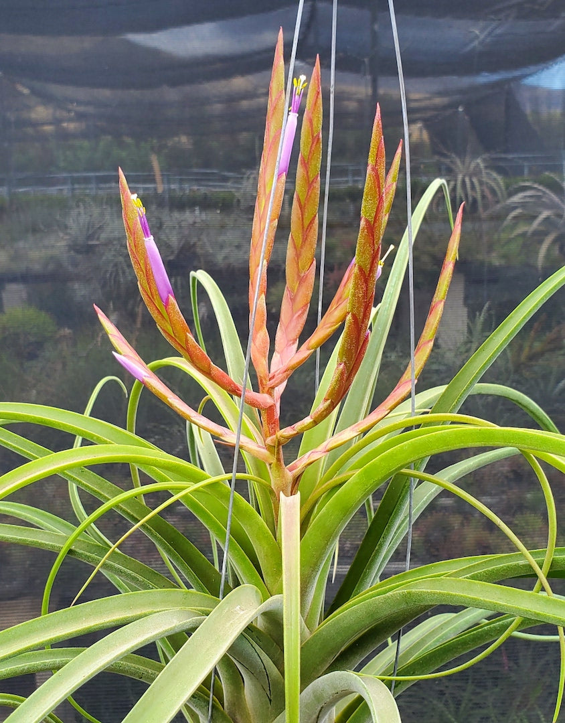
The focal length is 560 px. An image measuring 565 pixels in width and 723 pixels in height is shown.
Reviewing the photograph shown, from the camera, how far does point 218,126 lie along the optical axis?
39.2 inches

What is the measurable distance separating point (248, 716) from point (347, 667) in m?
0.10

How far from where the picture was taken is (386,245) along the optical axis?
3.40 ft

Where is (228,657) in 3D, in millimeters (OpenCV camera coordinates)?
(-43, 235, 447)

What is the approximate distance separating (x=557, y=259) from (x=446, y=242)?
0.69 feet

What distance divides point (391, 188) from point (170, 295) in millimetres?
170

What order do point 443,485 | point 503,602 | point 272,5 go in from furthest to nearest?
point 272,5 > point 443,485 > point 503,602

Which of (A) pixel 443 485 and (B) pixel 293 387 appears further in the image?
(B) pixel 293 387

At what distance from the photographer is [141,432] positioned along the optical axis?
1050 millimetres

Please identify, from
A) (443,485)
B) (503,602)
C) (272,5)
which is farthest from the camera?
(272,5)

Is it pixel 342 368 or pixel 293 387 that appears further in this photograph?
pixel 293 387

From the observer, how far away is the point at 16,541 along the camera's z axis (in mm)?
442

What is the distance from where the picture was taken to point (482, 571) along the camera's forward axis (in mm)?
406

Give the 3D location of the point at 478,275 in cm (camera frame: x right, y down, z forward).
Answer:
(36, -16, 104)

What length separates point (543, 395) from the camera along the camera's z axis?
1065mm

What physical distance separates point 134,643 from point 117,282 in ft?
2.58

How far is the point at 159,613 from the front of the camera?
1.21 feet

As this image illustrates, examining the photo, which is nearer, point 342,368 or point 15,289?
point 342,368

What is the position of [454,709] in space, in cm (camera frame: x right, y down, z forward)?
(33, 66, 107)

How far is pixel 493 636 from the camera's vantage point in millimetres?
484

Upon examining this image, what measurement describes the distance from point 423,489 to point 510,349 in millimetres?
615

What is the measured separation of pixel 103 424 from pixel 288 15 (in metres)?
0.82

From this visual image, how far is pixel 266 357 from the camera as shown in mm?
460
